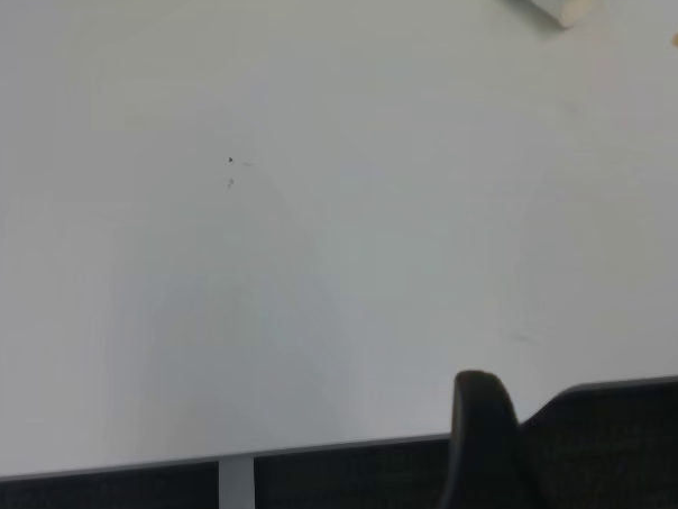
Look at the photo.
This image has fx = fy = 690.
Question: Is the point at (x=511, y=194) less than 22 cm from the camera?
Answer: no

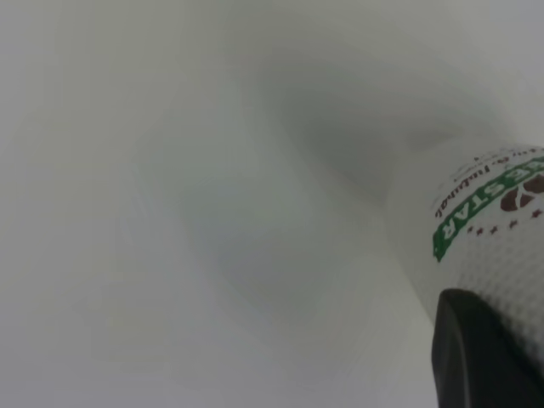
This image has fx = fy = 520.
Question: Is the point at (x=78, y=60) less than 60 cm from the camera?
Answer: yes

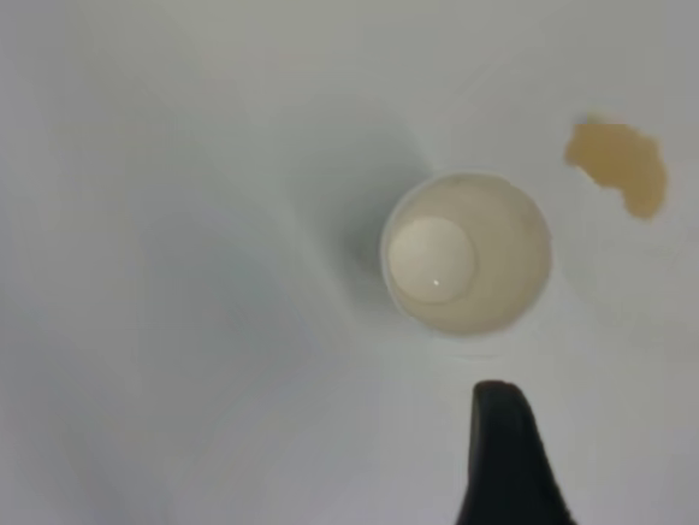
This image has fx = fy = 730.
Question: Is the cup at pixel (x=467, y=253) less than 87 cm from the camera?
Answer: yes

